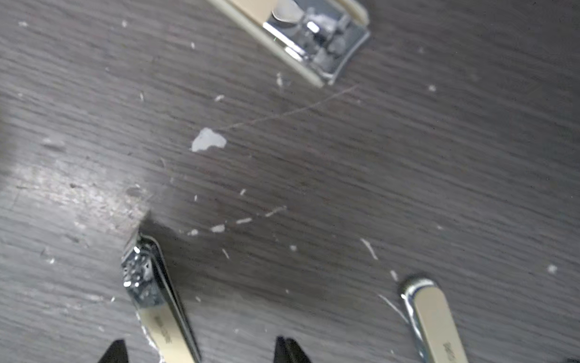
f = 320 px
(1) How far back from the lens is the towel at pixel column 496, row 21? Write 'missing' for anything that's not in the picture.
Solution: missing
(2) Estimate the distance from the camera to the point at column 231, row 291.
Solution: The camera is 11.3 centimeters from the point at column 231, row 291.
(3) Which one is less deep in the scene, the point at column 91, row 56 or the small clipper at pixel column 159, row 308? Write 'missing' for anything that's not in the picture.
Solution: It's the point at column 91, row 56.
(4) What depth does the camera see the point at column 9, row 141 at?
Solution: 8.3 centimeters from the camera.
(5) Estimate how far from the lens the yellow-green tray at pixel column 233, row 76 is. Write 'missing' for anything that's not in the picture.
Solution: missing
